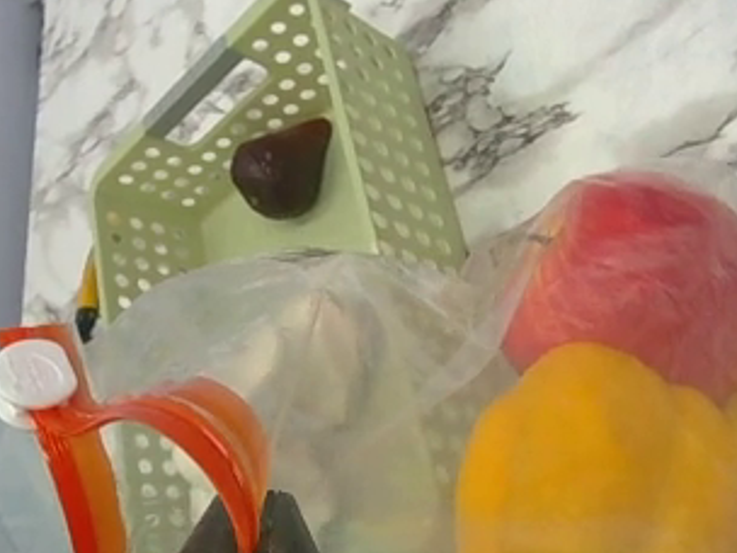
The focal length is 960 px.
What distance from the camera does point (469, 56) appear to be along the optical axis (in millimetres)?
508

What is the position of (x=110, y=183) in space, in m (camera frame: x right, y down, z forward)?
(-0.160, -0.057, 0.588)

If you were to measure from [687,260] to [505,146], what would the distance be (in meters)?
0.198

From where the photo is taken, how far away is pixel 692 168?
407mm

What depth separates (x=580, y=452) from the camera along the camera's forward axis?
250 millimetres

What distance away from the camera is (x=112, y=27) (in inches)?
31.32

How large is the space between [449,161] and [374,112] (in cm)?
5.4

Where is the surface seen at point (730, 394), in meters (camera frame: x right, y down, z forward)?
(0.104, 0.034, 0.278)

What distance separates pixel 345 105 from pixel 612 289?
0.657 ft

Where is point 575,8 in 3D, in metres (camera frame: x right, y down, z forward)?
(0.095, -0.123, 0.467)

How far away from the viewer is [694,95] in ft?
1.361

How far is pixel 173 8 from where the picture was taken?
730mm

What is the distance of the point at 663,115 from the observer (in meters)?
0.422

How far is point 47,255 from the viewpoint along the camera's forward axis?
2.633 ft

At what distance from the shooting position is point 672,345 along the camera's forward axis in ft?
0.916

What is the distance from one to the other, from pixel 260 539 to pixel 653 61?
1.197 ft

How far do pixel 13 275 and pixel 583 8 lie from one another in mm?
608
